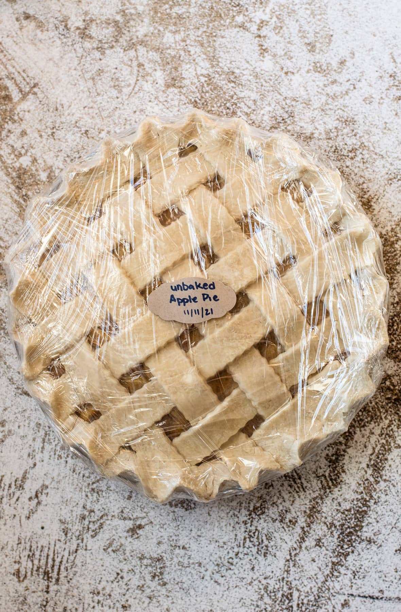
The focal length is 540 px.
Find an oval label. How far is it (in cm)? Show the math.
Pixel: (191, 300)
Edge pixels: (147, 302), (236, 297)
Size in pixels = √((236 - 147)² + (302 - 297)²) = 89 px
Actual size ≈ 5.9 cm
Distance = focal length × actual size / size in pixels = 540 × 5.9 / 89 = 35.8 cm
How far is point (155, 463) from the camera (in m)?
0.378
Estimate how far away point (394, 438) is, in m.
0.467
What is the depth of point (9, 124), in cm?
49.8
